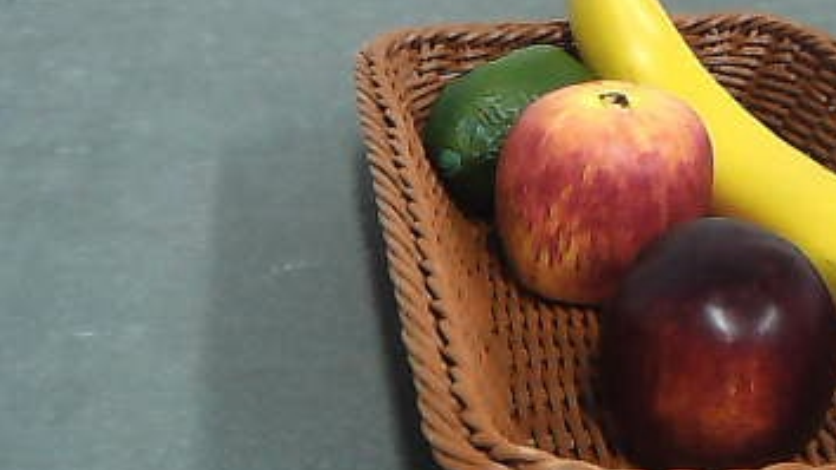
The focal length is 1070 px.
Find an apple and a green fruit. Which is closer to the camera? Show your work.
Apple: at (603, 168), depth ≈ 32.4 cm
Green fruit: at (482, 102), depth ≈ 39.4 cm
Comparison: 32.4 < 39.4
Closer: apple
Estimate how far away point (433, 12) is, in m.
0.663
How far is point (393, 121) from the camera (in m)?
0.375
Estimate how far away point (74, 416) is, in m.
0.328
